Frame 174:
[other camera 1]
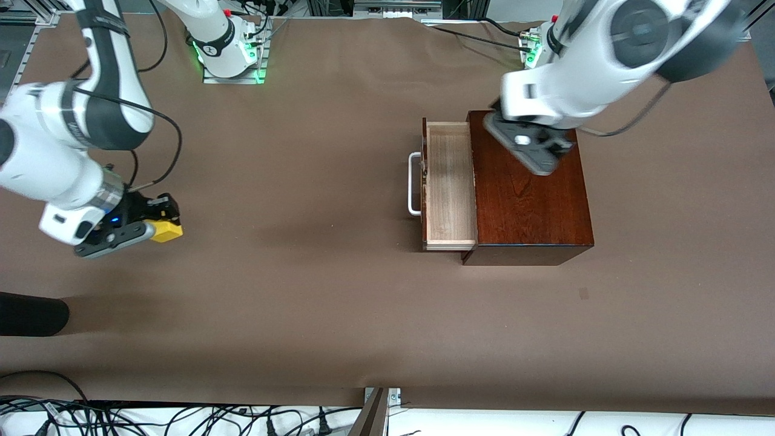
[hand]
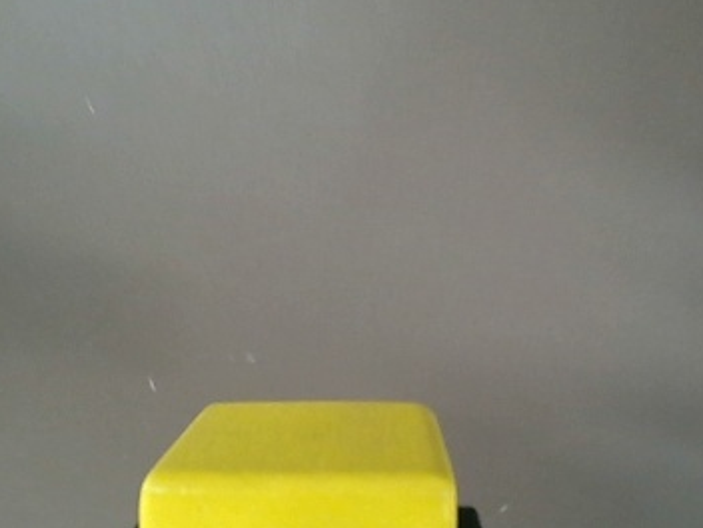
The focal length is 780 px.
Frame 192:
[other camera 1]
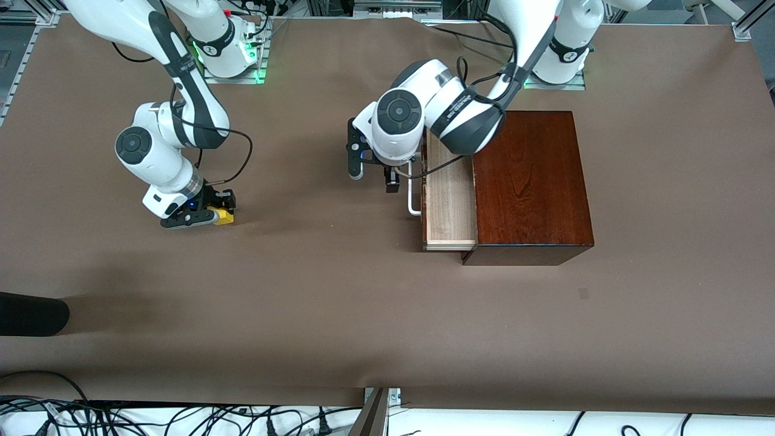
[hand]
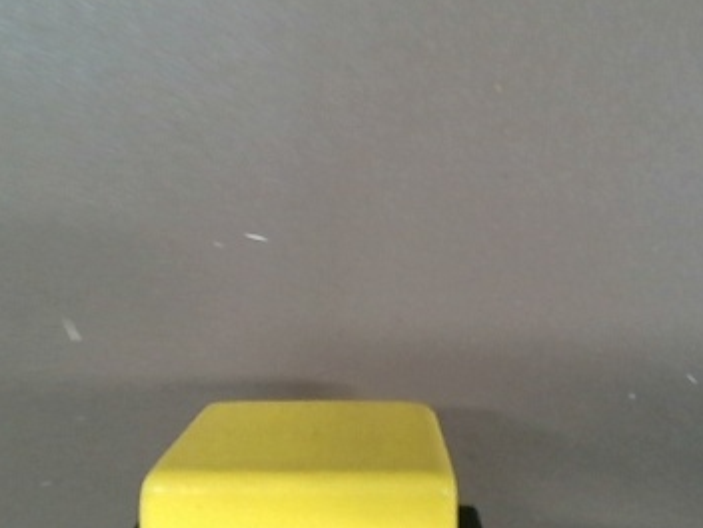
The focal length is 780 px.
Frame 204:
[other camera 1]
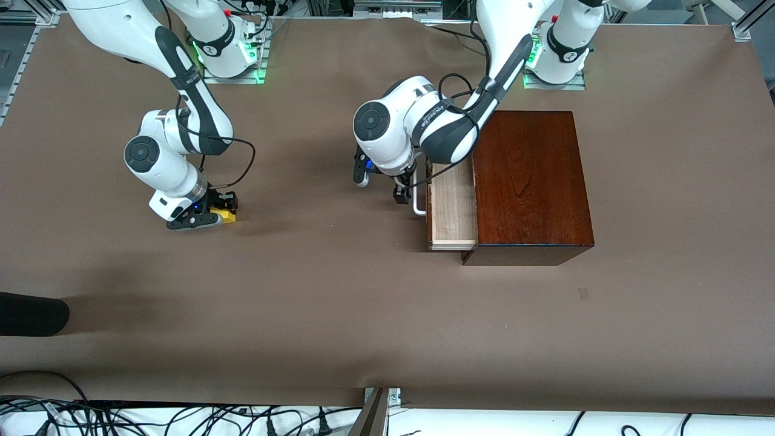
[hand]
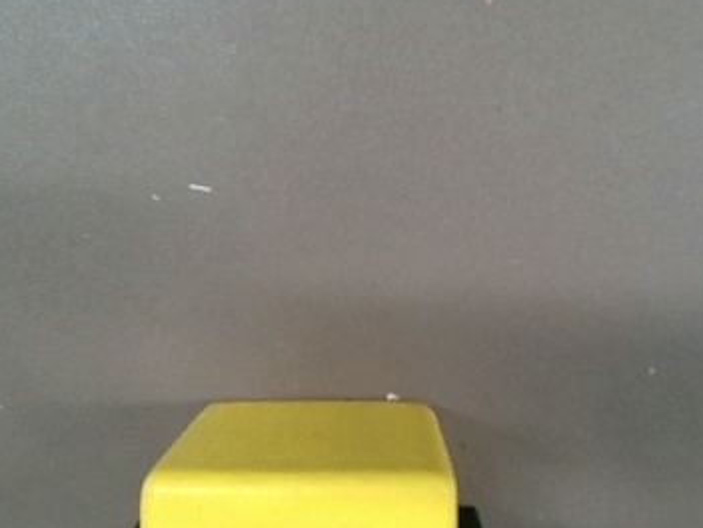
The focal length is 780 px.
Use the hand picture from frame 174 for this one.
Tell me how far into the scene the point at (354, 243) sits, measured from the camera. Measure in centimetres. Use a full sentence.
In camera coordinates, the point at (354, 243) has a depth of 38.1 centimetres.

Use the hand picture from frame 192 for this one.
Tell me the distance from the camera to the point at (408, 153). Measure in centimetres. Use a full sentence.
The distance between the camera and the point at (408, 153) comes out to 18.8 centimetres.

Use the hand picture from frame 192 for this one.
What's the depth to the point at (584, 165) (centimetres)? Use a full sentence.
From the lens, the point at (584, 165) is about 18.6 centimetres away.

